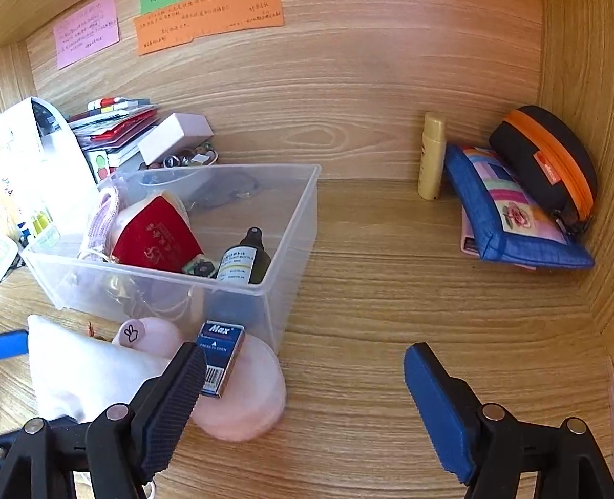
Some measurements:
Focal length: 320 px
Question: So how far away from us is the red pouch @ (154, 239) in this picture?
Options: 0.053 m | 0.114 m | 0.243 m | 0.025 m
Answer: 0.243 m

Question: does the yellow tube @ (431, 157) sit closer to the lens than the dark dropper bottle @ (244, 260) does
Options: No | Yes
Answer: No

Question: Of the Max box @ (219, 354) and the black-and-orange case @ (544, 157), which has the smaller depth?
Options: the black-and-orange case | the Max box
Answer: the Max box

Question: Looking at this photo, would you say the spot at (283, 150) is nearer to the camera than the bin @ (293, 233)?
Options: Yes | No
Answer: No

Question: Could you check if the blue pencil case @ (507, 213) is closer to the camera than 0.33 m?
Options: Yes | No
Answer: Yes

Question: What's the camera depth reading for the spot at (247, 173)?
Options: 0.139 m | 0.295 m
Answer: 0.295 m

